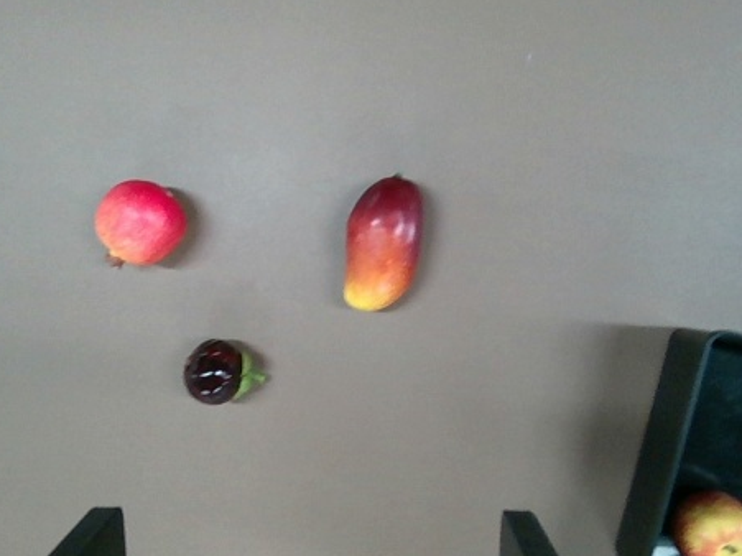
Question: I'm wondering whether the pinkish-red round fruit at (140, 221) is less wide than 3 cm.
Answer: nope

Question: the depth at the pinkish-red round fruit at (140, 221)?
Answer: 57.4 cm

